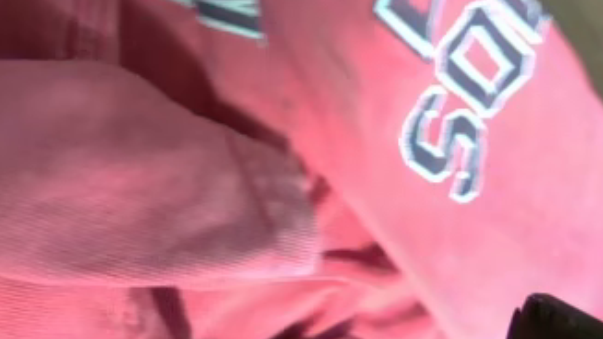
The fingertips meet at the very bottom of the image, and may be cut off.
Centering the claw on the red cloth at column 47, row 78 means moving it 3 cm left and 3 cm up.
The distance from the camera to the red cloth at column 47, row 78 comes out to 11 cm.
